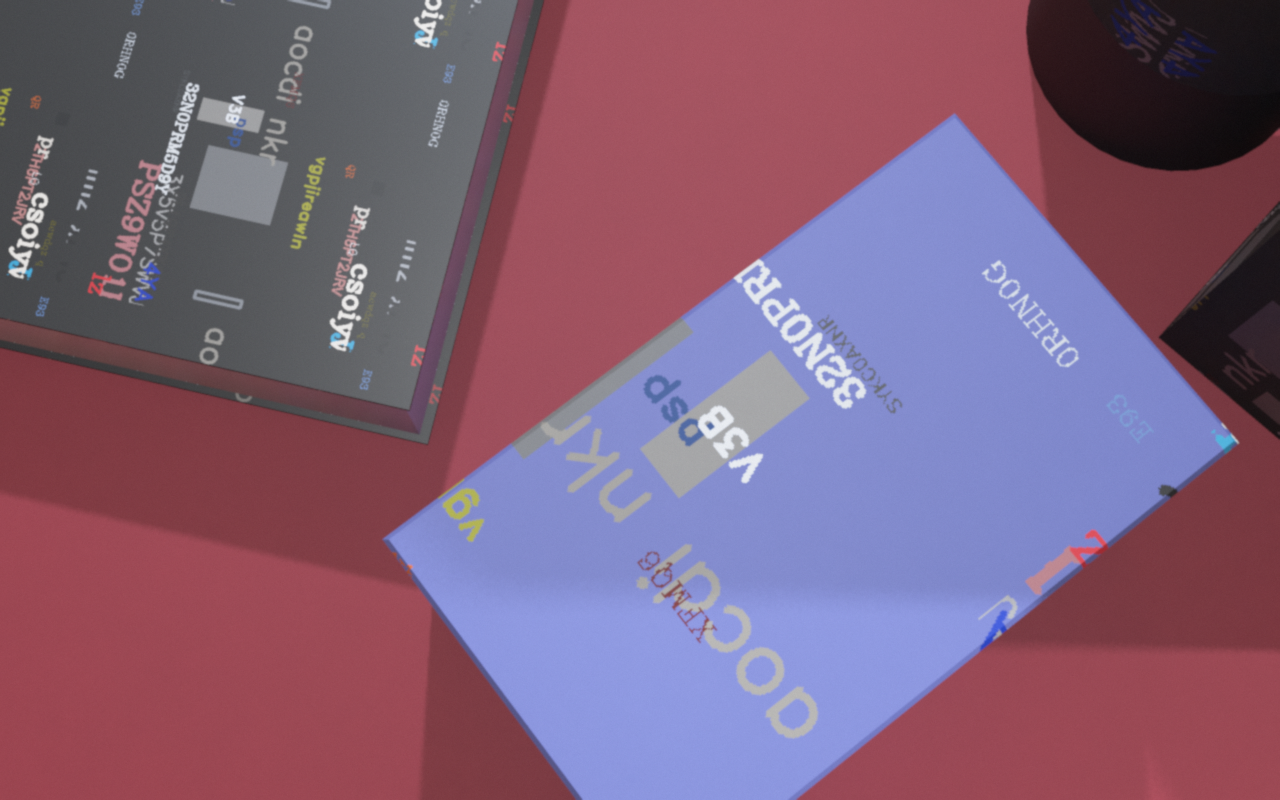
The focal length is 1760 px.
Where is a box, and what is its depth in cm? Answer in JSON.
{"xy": [811, 492], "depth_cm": 27.4}
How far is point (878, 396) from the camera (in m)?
0.277
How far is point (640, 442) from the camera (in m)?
0.275
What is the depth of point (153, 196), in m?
0.328
